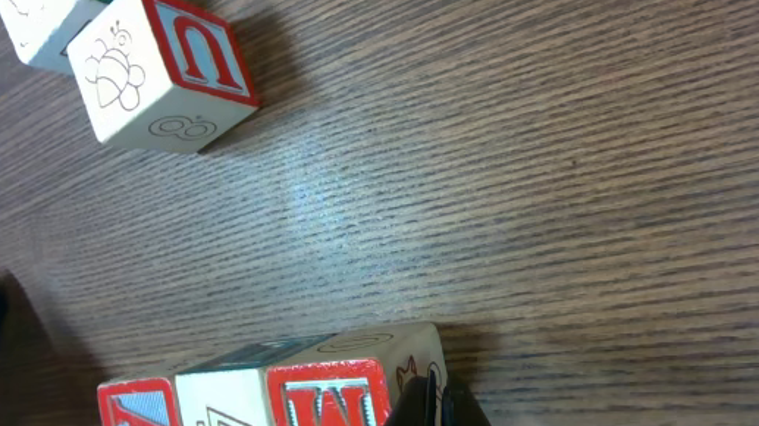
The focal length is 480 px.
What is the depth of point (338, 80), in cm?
12.8
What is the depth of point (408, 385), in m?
0.086
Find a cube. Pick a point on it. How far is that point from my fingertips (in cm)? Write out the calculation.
Where the fingertips would meet: at (436, 398), depth ≈ 9.5 cm
Cube: at (156, 60), depth ≈ 11.2 cm
Forward = object depth - fingertip depth = 11.2 - 9.5 = 1.7 cm
Right of the fingertips ≈ -6.7 cm
Down from the fingertips ≈ -7.4 cm
Total distance = √(forward² + right² + down²) = √(1.7² + (-6.7)² + (-7.4)²) = 10.1 cm
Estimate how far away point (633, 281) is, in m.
0.103
